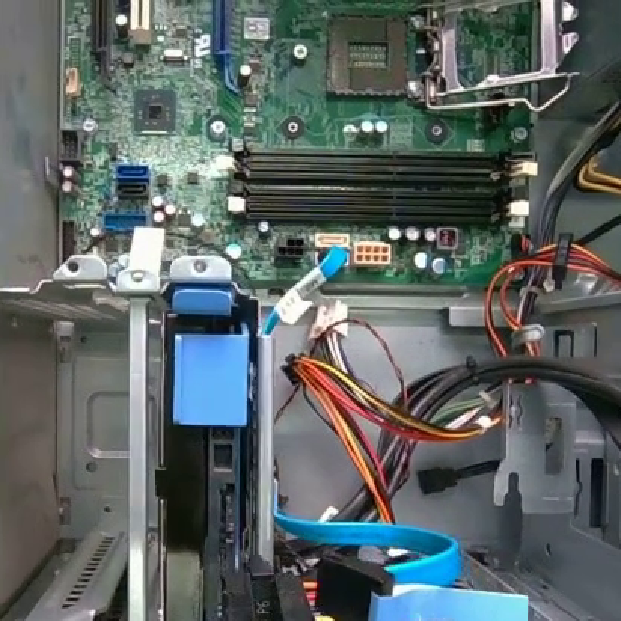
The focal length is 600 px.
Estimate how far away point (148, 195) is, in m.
0.31
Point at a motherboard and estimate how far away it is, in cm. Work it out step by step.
Location: (261, 128)
Edges: (62, 143), (526, 143)
Size in the image = 526 - 62 = 464 px
True size ≈ 24.3 cm
Distance from the camera = focal length · true size / size in the image = 600 · 24.3 / 464 = 31.4 cm
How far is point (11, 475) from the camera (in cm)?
24.7
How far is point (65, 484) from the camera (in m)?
0.33
